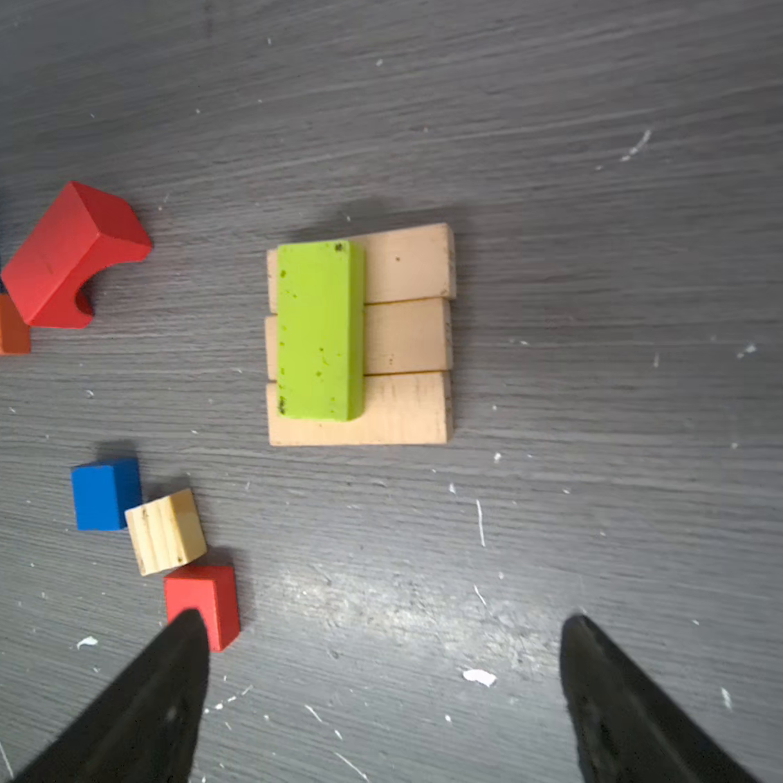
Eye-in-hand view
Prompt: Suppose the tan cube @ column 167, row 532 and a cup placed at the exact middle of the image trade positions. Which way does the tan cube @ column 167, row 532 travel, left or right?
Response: right

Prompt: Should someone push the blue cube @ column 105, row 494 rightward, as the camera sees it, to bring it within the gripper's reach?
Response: yes

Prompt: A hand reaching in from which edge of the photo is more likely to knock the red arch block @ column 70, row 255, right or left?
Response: left

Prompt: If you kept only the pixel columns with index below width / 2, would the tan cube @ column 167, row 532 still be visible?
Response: yes

